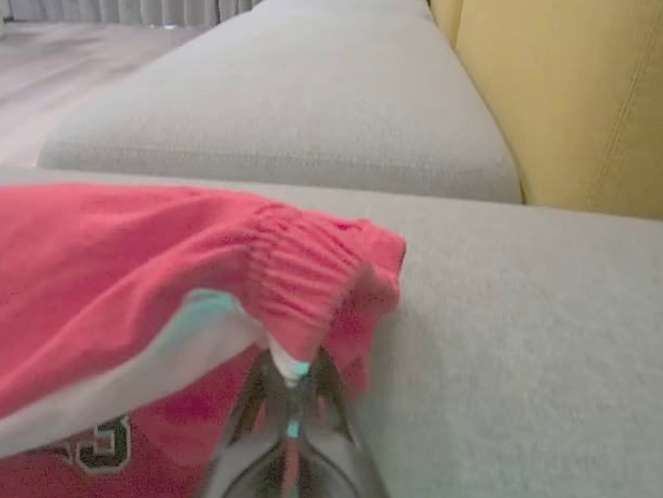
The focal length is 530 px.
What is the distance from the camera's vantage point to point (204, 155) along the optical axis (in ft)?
1.887

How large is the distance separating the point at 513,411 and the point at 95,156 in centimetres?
53.1

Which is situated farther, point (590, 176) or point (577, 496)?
point (590, 176)

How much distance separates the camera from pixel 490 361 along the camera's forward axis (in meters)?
0.217

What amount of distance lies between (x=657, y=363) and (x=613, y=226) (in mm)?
154

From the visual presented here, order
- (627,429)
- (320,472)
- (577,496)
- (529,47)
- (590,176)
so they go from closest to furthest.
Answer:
(320,472) → (577,496) → (627,429) → (590,176) → (529,47)

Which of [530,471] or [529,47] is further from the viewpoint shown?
[529,47]

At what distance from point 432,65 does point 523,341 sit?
0.761 meters

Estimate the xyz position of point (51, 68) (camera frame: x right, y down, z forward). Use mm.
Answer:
(-1298, -836, 2465)

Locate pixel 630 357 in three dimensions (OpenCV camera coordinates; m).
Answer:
(0.125, 0.046, 0.227)

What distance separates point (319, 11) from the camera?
1367 millimetres

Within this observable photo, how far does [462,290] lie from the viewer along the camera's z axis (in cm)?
26.2

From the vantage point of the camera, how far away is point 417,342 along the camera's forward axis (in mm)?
223

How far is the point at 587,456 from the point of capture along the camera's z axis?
0.178 metres

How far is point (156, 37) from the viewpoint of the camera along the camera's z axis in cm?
329.0

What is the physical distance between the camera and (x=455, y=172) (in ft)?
1.883

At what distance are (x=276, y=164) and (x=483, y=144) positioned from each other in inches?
9.03

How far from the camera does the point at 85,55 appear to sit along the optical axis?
9.055 feet

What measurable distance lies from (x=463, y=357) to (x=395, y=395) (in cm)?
3.8

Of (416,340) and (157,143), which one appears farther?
(157,143)

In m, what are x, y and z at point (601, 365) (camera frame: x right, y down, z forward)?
(0.110, 0.048, 0.221)

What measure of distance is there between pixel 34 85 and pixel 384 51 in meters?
1.826

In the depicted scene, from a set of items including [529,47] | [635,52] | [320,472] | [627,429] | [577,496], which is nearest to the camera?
[320,472]
